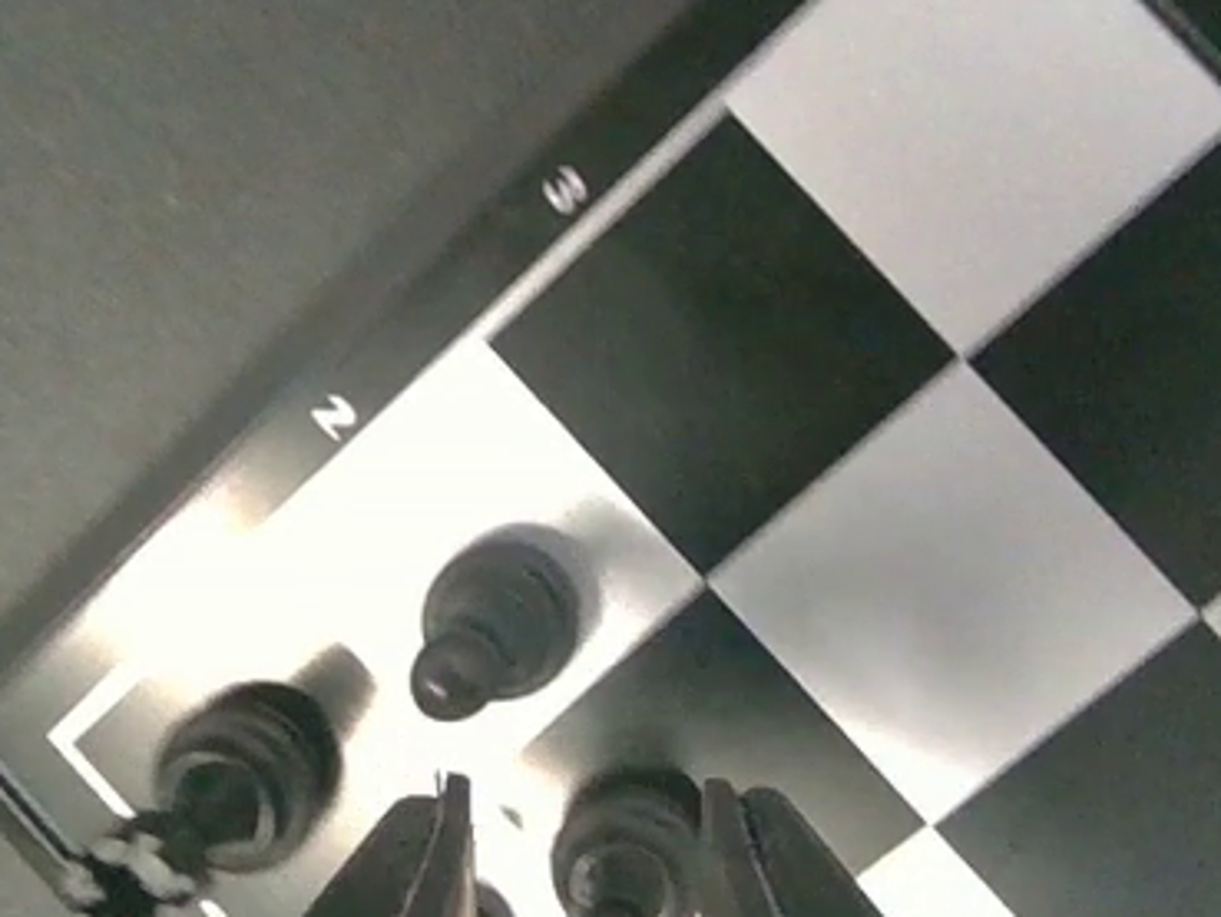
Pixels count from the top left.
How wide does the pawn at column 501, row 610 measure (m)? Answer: Approx. 0.014 m
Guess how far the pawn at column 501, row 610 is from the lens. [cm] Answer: Approx. 11.7 cm
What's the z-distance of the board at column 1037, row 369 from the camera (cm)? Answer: Approx. 11.6 cm
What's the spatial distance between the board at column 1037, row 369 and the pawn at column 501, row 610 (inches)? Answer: Approx. 2.1 in
